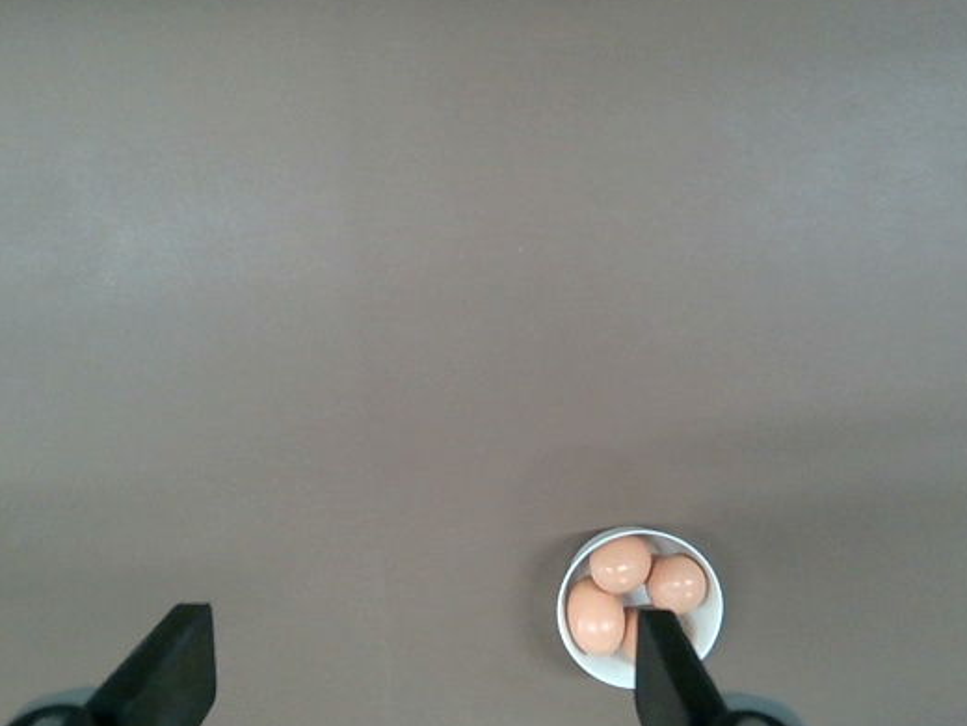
**Question:** How far should the fingers shift up or down, in the wrist frame, to be in line with the bowl seen at (x=703, y=624)? Answer in millimeters.
**Answer:** In the end effector frame, the vertical misalignment between the approach axis and the bowl seen at (x=703, y=624) is 169 mm down.

**Question:** How far do the arm's fingertips sit from the egg seen at (x=592, y=609)? Answer in millimeters.
**Answer:** Measured from the fingertips, the egg seen at (x=592, y=609) is 379 mm away.

**Question:** Would you say the bowl seen at (x=703, y=624) is left or right of the gripper?
**Answer:** The bowl seen at (x=703, y=624) lies to the gripper's right.

